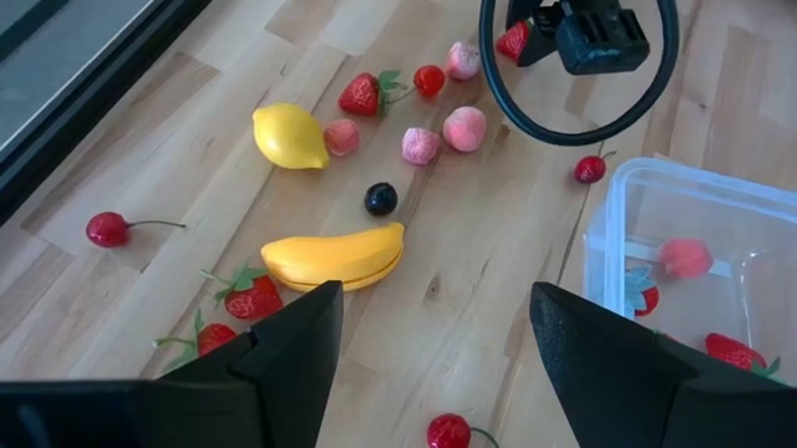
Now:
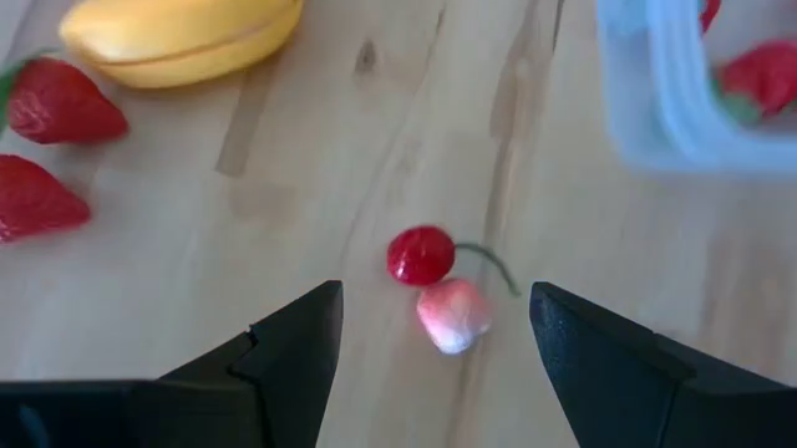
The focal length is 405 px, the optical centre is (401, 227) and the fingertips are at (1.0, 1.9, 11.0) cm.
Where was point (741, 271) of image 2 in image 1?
out of view
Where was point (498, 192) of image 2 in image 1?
[504, 395]
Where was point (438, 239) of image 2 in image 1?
[462, 428]
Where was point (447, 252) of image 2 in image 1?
[466, 436]
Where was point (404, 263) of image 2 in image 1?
[438, 439]
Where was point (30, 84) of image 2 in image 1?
[250, 291]
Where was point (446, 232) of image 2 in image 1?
[467, 422]
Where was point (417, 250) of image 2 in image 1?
[449, 434]
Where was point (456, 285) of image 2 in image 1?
out of view
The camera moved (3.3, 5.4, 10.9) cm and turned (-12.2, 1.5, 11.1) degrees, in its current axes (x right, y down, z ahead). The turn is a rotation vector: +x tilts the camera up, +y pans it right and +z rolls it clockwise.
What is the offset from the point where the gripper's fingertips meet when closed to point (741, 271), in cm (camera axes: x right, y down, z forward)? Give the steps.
Same point in image 1: out of view, so can't triangulate
Depth ≈ 18.2 cm
Right of the camera ≈ 15.5 cm
Down from the camera ≈ 2.0 cm
Offset = (right, down, depth) - fingertips = (15.5, 2.0, 18.2) - (1.0, 1.9, 11.0) = (14.5, 0.1, 7.2) cm
Is that point where the fingertips would close? no
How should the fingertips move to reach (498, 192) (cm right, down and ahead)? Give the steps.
Same point in image 1: (504, 395)
Lens distortion: small
Without the rotation = (504, 395) rotated by (12.2, -1.5, -11.1) degrees = (508, 281)
Disparity in y = 281 - 192 = 89 px
Pixels from centre = 281 - 227 = 54 px
Depth = (focal length * move down - pixels from centre * move ahead) / disparity = (405 * 5.4 - 54 * 10.9) / 89 = (2187 - 588.6) / 89 = 1598.4 / 89 = 18.0 cm
Right of the camera = (x - centre x) * depth / focal length = (498 - 401) * 18.0 / 405 = 4.3 cm
Down from the camera = (y - centre y) * depth / focal length = (192 - 227) * 18.0 / 405 = -1.6 cm
Offset = (right, down, depth) - fingertips = (4.3, -1.6, 18.0) - (1.0, 1.9, 11.0) = (3.3, -3.5, 7.0) cm
Is that point where the fingertips would close? no
